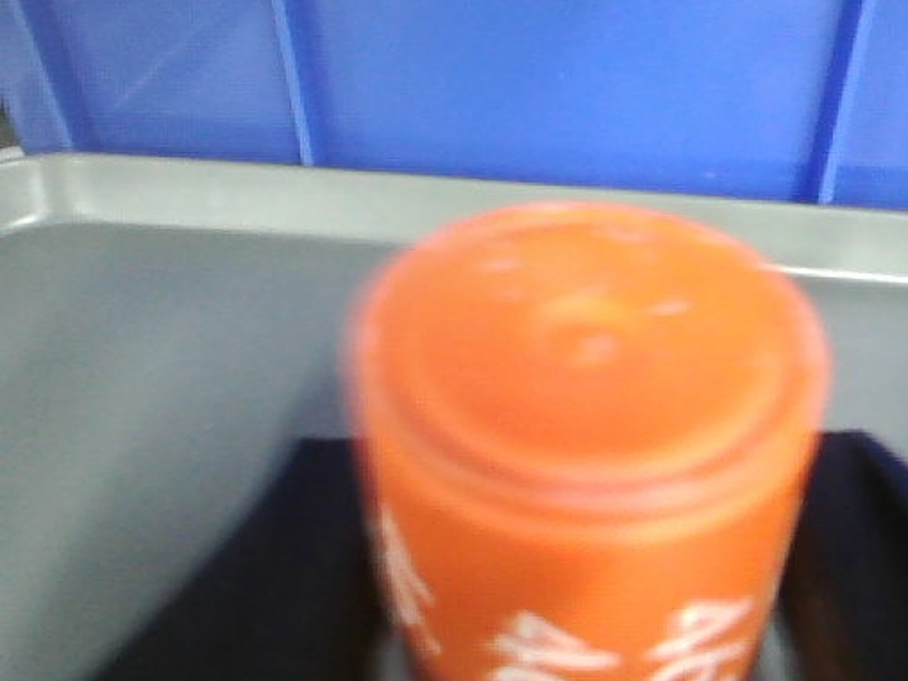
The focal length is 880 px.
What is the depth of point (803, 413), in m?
0.08
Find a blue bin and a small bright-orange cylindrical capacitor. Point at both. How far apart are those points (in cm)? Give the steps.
Blue bin: at (855, 29), depth ≈ 21.7 cm
Small bright-orange cylindrical capacitor: at (590, 379), depth ≈ 7.8 cm
Offset in the image plane ≈ 9.4 cm
Depth offset = 21.7 - 7.8 = 13.9 cm
Distance = √(offset in the image plane² + depth offset²) = √(9.4² + 13.9²) = 16.8 cm
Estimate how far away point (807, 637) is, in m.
0.08
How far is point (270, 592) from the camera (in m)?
0.07
